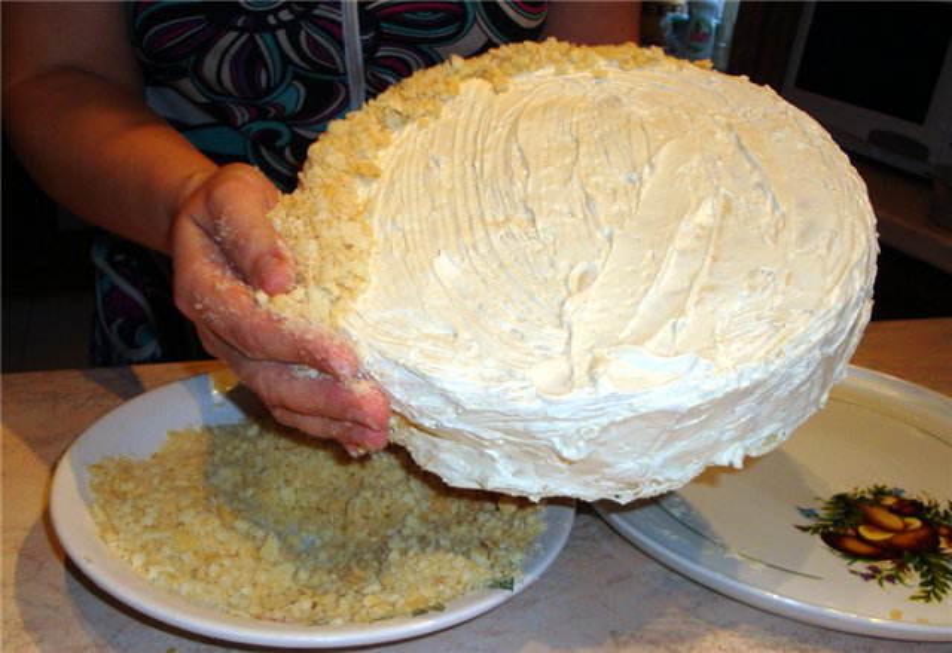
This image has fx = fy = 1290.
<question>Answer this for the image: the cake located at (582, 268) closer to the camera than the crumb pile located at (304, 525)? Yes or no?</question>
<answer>yes</answer>
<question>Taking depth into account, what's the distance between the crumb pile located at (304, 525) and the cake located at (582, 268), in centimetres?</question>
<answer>About 19.3 centimetres, straight-line.</answer>
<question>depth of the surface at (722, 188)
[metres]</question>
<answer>0.548 metres, roughly.</answer>
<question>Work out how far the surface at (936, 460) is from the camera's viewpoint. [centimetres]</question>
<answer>It's roughly 68.7 centimetres from the lens.</answer>
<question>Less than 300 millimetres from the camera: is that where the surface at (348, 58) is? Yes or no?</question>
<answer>no</answer>
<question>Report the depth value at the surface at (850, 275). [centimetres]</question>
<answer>Looks like 54.2 centimetres.</answer>
